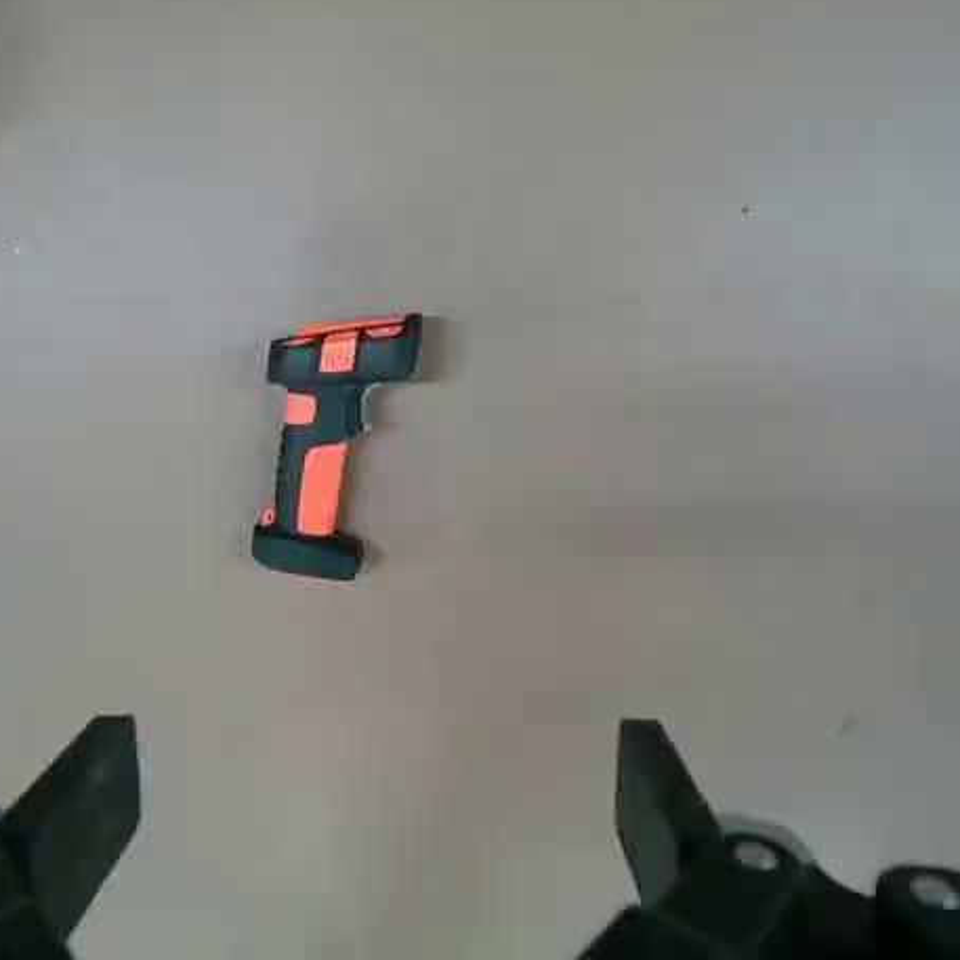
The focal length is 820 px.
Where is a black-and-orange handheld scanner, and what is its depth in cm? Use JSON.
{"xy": [326, 442], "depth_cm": 55.7}
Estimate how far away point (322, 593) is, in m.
0.611
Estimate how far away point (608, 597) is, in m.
0.602
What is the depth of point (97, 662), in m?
0.626
